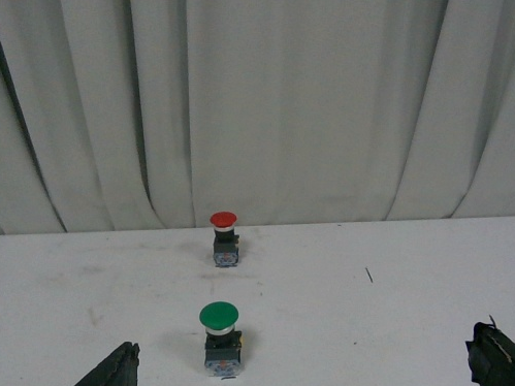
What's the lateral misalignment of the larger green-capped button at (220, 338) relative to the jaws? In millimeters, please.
left 43 mm
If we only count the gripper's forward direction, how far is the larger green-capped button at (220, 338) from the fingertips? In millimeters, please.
approximately 226 mm
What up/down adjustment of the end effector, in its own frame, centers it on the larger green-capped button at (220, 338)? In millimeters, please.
down 201 mm
